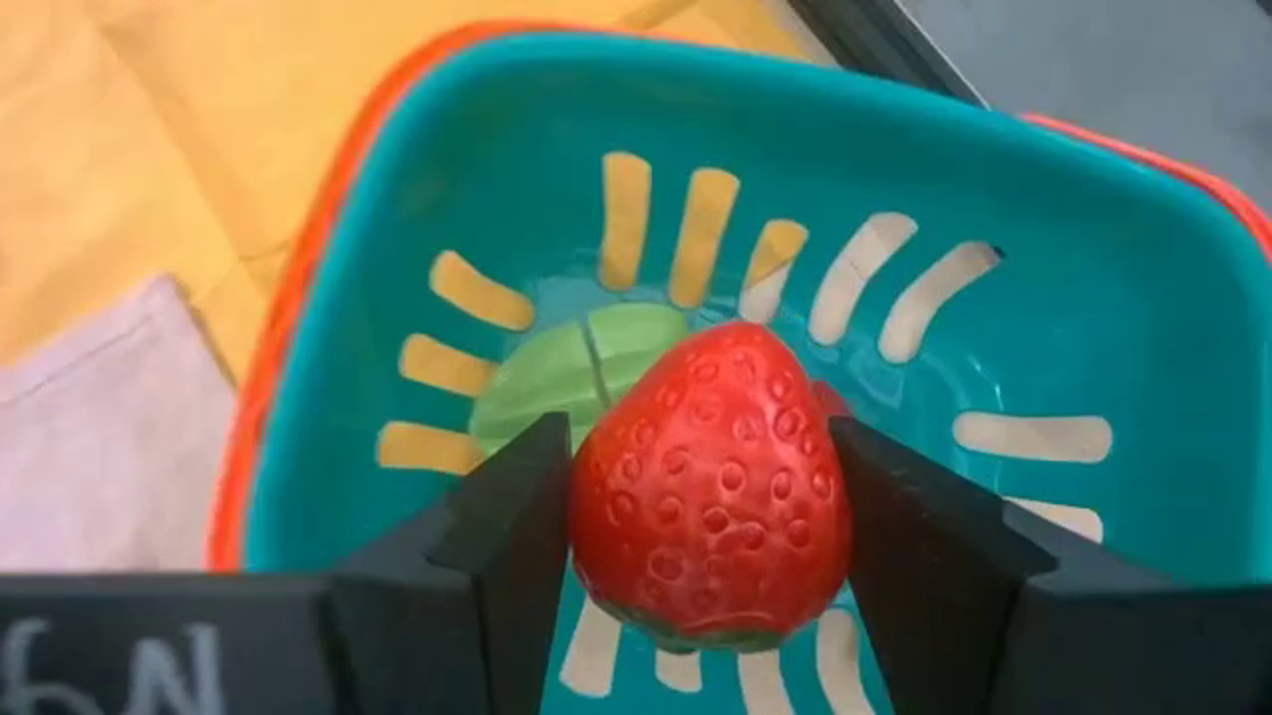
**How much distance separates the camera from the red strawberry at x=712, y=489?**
I'd say 87 mm.

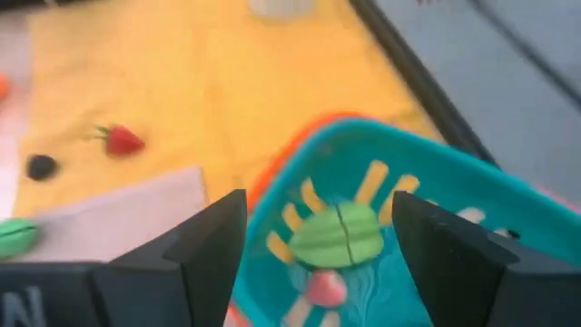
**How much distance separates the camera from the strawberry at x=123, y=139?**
I'd say 309 mm.

